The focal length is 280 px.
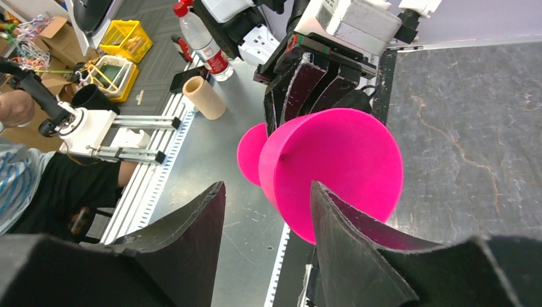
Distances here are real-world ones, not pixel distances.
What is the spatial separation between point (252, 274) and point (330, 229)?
18.32 inches

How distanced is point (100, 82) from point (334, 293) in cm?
275.5

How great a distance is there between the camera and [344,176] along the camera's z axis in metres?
0.190

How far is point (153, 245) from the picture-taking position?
66 millimetres

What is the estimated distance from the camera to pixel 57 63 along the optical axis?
2560 mm

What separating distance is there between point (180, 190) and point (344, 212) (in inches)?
24.44

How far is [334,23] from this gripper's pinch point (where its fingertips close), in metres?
0.107

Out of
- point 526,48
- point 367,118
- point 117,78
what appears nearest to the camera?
point 367,118

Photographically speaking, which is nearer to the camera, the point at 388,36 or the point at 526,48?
the point at 388,36

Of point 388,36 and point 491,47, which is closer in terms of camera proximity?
point 388,36

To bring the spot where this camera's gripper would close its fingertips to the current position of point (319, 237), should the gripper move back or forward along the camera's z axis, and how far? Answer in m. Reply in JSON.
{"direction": "back", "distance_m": 0.034}

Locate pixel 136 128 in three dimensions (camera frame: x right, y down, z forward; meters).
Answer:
(-0.401, -0.077, 0.828)

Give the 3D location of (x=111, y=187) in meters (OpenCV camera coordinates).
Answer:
(-0.541, 0.111, 0.939)

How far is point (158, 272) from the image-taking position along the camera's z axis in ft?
0.193

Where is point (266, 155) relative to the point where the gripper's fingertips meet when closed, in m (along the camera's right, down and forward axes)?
(-0.001, -0.016, 0.020)

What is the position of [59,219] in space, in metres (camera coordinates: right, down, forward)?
(-0.703, 0.215, 0.911)

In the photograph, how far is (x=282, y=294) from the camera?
1.574 feet

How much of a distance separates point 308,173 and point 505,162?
0.444m

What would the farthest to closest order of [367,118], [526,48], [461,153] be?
[526,48] > [461,153] > [367,118]

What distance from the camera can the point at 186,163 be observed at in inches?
27.51

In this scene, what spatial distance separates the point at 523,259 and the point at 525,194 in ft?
1.766

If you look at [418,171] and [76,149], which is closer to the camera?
[418,171]

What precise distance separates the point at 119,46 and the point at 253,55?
2.427 metres

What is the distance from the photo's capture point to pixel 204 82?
650 mm

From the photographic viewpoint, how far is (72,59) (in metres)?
2.566

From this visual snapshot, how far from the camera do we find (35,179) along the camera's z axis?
0.876 m

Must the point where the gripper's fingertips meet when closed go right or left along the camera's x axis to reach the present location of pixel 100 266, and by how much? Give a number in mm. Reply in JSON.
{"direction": "left", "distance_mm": 26}
